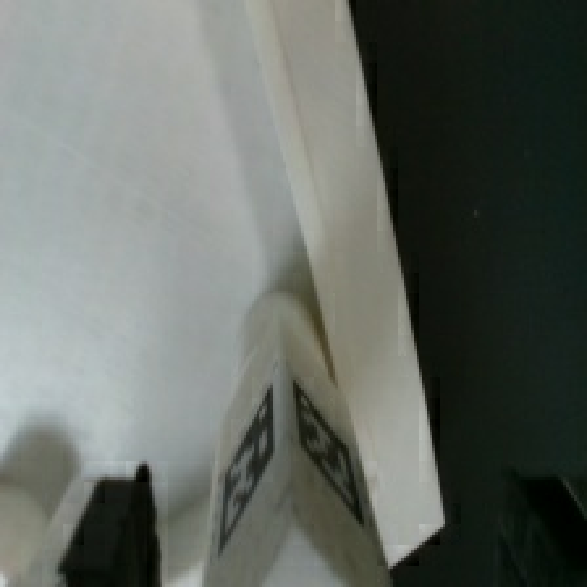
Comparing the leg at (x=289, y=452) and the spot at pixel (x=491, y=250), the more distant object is the spot at pixel (x=491, y=250).
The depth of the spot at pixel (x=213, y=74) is 0.145 m.
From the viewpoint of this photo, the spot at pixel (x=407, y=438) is 0.148 m away.
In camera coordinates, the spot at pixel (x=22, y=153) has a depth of 0.141 m.
